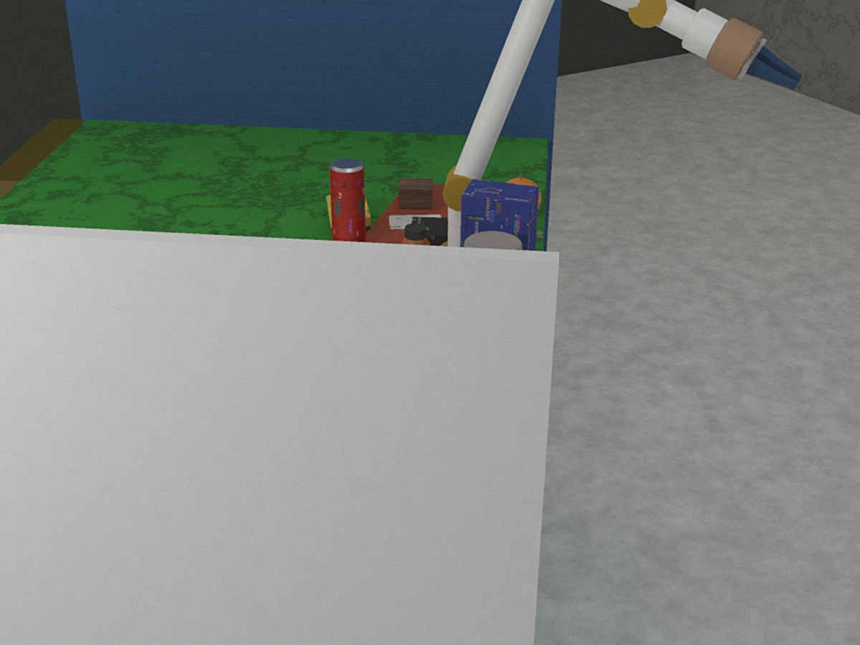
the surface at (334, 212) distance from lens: 5.9 ft
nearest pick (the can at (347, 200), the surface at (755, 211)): the can at (347, 200)
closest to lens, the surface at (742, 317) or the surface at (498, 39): the surface at (498, 39)
